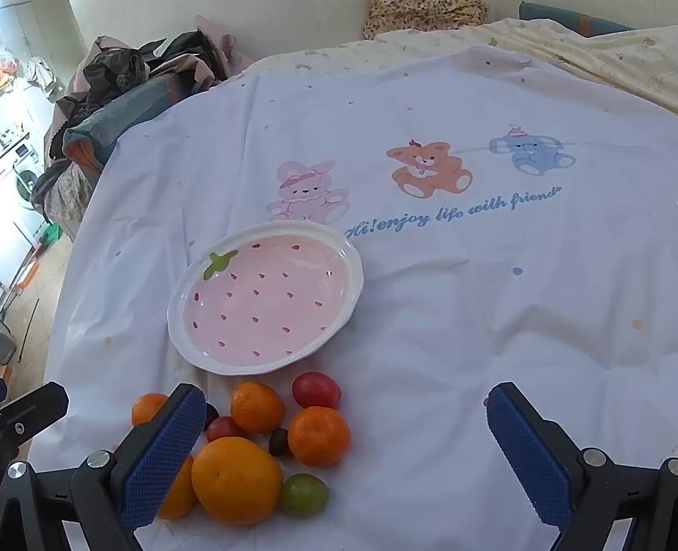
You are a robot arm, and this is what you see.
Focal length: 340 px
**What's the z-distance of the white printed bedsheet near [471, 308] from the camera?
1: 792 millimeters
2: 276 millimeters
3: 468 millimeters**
2: 276 millimeters

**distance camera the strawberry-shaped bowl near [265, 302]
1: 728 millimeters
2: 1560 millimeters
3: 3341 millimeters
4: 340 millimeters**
4: 340 millimeters

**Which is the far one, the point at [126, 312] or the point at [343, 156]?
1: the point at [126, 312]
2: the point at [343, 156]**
2: the point at [343, 156]

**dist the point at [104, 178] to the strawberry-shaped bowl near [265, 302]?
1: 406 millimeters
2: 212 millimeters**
1: 406 millimeters

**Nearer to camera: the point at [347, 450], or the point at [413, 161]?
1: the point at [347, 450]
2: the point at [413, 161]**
1: the point at [347, 450]

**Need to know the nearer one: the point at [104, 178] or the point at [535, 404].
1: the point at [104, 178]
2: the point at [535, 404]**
2: the point at [535, 404]

